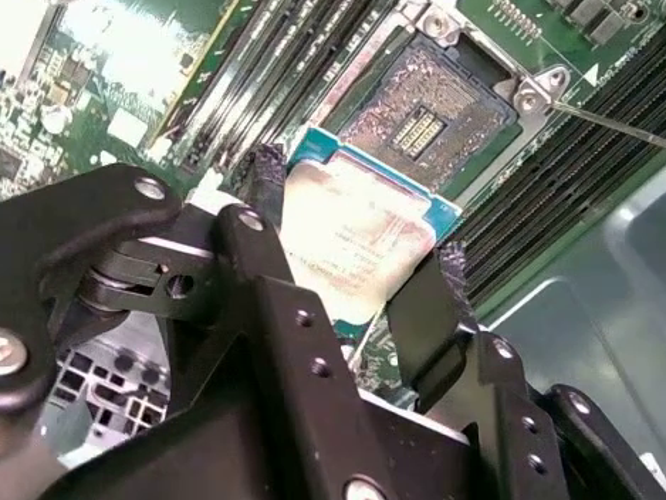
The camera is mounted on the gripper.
How far off is the point at (430, 384) from whoever took this picture? -> ~5.0 inches
Of the two, the point at (307, 49) and the cpu at (342, 225), which one is farther back? -> The point at (307, 49)
How far back from the lens is the point at (107, 151)? -> ~9.1 inches
